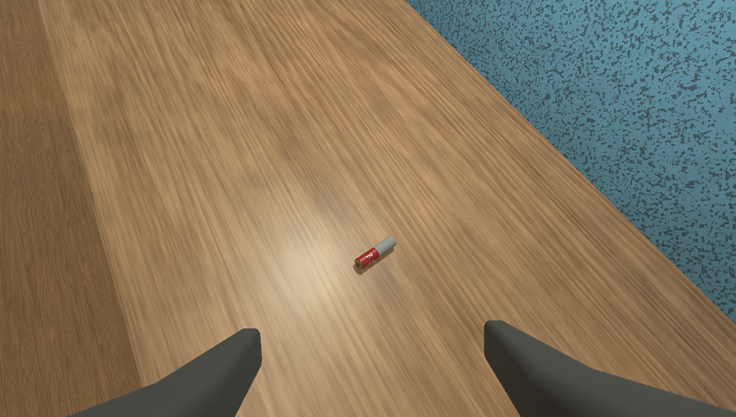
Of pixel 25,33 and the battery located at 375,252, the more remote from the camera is pixel 25,33.
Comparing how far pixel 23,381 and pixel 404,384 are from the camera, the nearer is pixel 404,384.
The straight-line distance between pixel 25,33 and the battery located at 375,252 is one hundred eighty-three centimetres.
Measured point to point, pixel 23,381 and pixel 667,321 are one hundred sixteen centimetres apart.
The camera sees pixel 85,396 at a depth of eighty-five centimetres.
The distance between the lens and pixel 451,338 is thirty-three centimetres.
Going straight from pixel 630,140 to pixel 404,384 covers fifty-six centimetres.
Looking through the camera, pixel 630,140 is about sixty-two centimetres away.
